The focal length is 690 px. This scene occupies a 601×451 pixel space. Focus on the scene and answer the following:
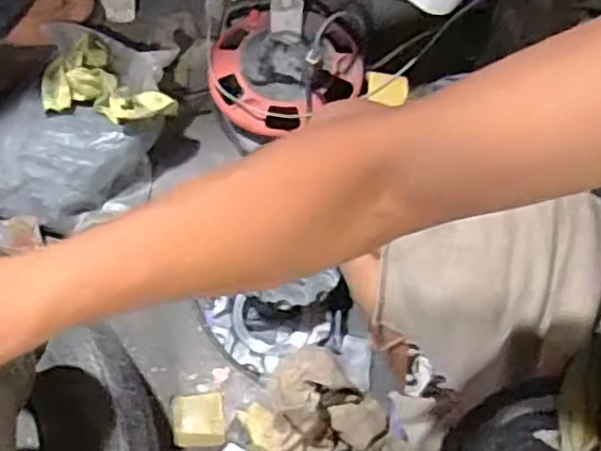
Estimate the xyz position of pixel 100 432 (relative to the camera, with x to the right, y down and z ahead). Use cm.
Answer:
(-18.6, 19.1, 63.2)

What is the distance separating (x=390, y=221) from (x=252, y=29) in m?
0.590

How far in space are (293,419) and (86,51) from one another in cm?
54.0

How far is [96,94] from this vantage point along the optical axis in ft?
2.889

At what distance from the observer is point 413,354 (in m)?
0.647

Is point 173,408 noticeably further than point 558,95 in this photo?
Yes

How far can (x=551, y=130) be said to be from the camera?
309 millimetres

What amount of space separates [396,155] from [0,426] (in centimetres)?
33.5

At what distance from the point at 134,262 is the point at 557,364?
0.310 meters

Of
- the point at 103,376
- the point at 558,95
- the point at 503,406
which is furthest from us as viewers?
the point at 103,376

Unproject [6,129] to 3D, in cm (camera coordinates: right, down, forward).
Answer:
(-38.7, -12.6, 85.8)

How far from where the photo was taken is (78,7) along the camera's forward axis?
3.023ft

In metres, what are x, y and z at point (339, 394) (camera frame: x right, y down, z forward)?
(0.040, 0.185, 0.788)

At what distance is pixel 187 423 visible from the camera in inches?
31.05

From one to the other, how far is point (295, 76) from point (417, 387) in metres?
0.426

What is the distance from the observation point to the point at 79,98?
874mm

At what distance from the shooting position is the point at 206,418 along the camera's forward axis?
79.5 cm

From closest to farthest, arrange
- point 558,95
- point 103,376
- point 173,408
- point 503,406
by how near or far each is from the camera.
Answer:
point 558,95, point 503,406, point 103,376, point 173,408

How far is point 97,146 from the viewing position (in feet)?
2.756

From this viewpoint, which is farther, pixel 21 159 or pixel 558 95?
pixel 21 159

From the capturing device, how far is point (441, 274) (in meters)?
0.605

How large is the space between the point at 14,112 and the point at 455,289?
0.614 m

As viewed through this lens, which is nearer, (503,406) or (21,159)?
(503,406)
